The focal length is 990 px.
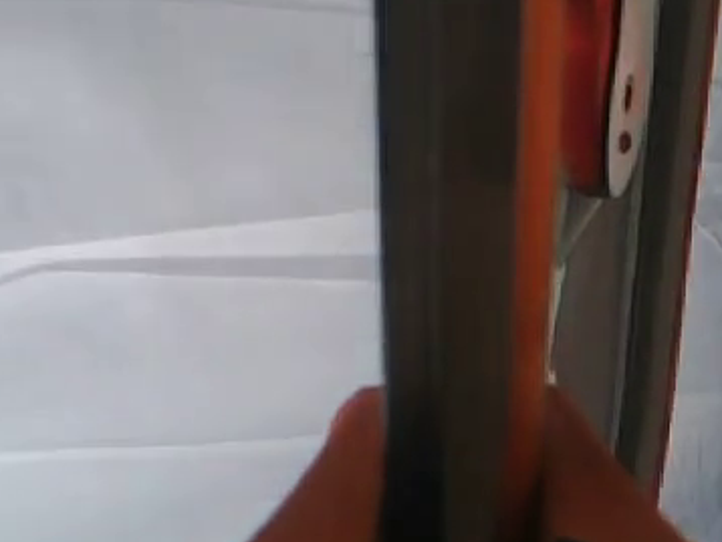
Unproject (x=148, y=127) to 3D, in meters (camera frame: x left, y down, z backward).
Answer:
(0.130, -0.089, -0.622)

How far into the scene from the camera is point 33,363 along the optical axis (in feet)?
2.15

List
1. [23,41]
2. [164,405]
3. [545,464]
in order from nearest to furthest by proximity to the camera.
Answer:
[545,464]
[23,41]
[164,405]

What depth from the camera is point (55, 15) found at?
0.61 meters

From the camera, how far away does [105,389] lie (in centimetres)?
66.2

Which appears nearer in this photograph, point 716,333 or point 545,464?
point 545,464

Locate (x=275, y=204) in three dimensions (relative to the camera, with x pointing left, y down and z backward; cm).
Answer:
(5.4, -4.2, -63.5)

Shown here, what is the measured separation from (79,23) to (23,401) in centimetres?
24.2

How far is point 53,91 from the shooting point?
0.62 metres

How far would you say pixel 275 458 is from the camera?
675 millimetres

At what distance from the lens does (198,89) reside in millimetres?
618

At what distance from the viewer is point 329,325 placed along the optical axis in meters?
0.66

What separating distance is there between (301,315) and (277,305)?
0.055 feet

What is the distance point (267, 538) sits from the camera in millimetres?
87

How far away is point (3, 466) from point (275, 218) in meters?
0.23

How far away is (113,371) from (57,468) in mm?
74

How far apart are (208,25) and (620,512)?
1.845ft

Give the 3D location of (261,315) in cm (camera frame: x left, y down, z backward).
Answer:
(6.4, 2.8, -65.2)

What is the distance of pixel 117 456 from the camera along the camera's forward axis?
67.3cm

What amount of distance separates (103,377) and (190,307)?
71mm

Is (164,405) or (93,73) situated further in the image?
(164,405)

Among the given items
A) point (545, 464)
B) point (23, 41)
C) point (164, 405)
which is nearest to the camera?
point (545, 464)
